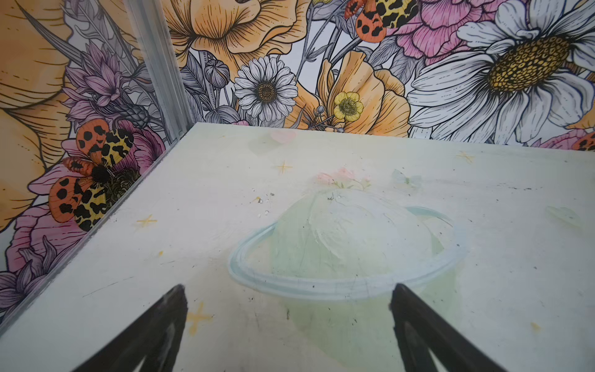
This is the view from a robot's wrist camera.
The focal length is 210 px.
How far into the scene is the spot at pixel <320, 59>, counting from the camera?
38.4 cm or so.

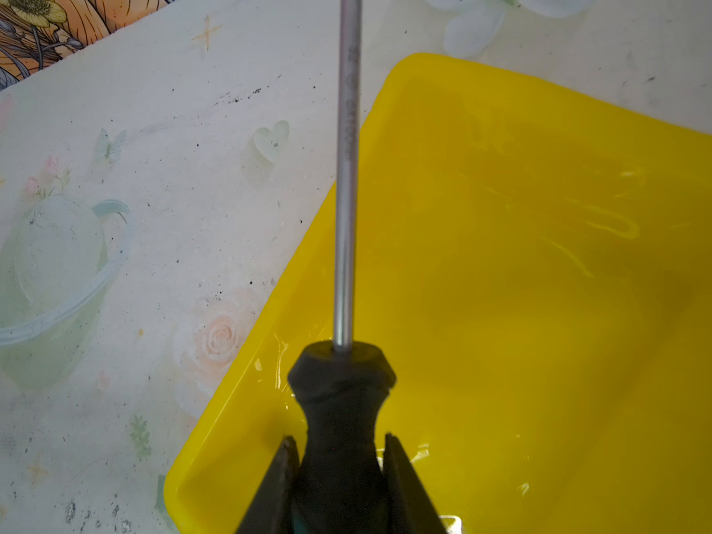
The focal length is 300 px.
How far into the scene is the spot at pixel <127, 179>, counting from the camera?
28.8 cm or so.

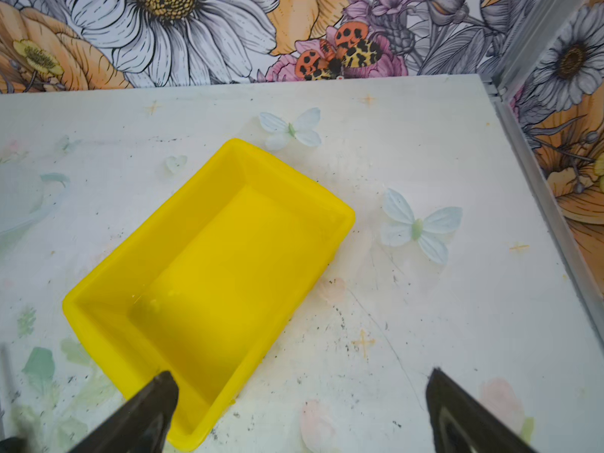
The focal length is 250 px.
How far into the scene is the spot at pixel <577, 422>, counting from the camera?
24.2 cm or so.

